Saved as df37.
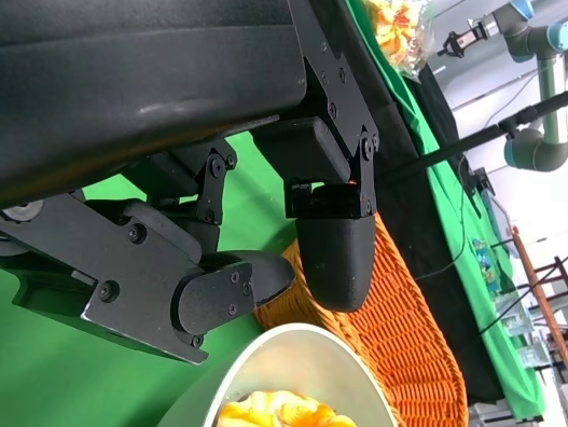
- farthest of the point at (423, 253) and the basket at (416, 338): The point at (423, 253).
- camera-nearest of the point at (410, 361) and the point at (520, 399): The point at (410, 361).
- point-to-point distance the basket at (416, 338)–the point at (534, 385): 28.0 in.
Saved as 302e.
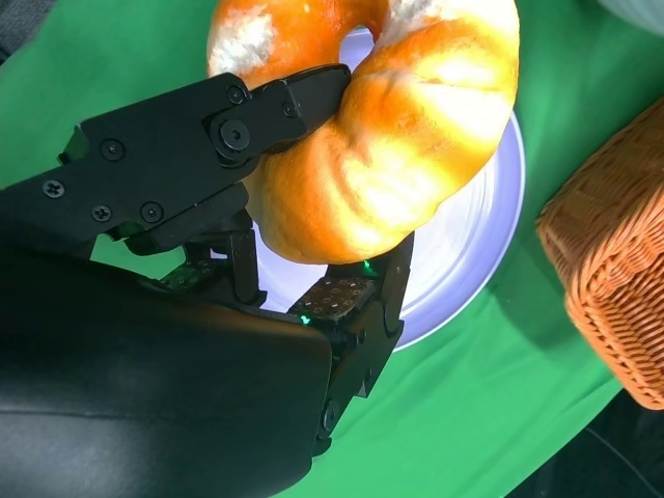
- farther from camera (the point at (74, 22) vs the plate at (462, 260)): The plate at (462, 260).
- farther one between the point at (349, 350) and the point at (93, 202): The point at (349, 350).
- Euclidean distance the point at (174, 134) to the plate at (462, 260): 9.1 in.
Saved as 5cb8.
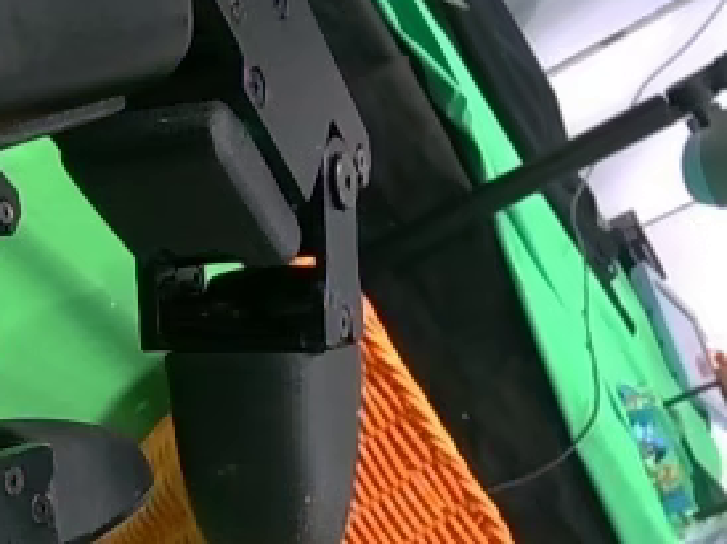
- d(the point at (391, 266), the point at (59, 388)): 19.7 in.
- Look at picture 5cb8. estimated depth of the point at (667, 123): 31.3 in.
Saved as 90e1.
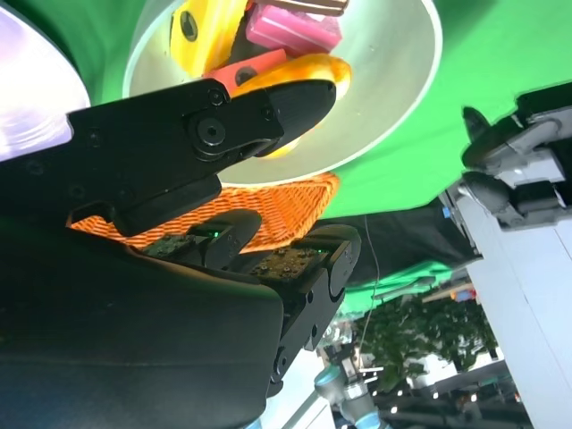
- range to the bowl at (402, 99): 10.2 in.
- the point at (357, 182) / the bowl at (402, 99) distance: 11.6 in.
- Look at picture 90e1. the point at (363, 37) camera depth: 10.4 in.
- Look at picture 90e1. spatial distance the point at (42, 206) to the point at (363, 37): 10.3 in.
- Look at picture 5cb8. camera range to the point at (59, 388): 14.4 in.
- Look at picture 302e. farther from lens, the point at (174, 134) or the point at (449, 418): The point at (449, 418).
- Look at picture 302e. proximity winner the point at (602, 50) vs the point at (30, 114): The point at (30, 114).
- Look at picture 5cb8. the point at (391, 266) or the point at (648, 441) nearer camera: The point at (391, 266).
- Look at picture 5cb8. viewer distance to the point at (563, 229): 42.5 in.
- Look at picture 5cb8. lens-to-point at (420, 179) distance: 33.0 in.
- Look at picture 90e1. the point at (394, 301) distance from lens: 153.2 in.
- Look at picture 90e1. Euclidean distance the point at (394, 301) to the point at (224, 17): 158.5 in.
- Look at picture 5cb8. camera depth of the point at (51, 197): 16.5 in.
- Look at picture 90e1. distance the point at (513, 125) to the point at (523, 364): 97.5 in.
